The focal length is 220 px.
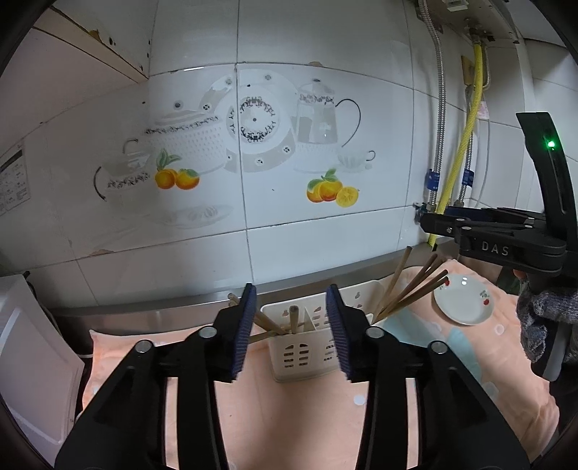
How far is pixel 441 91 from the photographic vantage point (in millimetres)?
284

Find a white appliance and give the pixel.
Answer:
(25, 362)

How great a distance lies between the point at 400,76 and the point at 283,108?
0.245 meters

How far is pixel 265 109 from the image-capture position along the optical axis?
27.3 cm

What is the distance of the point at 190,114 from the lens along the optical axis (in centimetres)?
24.3

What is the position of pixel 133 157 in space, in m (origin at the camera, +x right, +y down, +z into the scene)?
(-0.218, -0.106, 0.238)

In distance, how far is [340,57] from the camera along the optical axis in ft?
0.863

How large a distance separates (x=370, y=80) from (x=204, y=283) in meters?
0.450

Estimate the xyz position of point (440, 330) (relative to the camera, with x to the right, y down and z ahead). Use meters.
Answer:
(0.333, 0.216, 0.380)

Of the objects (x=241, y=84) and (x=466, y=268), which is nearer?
(x=241, y=84)

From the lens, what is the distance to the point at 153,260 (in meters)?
0.309

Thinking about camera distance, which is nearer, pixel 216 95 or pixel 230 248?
pixel 216 95

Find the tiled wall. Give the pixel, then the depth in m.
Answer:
(253, 163), 0.302 m

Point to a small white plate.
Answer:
(464, 298)

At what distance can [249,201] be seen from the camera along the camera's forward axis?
32.3 cm

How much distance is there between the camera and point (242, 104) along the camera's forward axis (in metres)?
0.260

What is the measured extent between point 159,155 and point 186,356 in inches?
10.97

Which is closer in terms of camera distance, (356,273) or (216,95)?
(216,95)

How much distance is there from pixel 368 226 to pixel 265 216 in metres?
0.207

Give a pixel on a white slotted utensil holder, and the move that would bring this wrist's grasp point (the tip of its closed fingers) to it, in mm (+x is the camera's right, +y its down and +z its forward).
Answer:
(311, 342), offset (27, 111, 143)

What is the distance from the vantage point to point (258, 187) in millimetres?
319
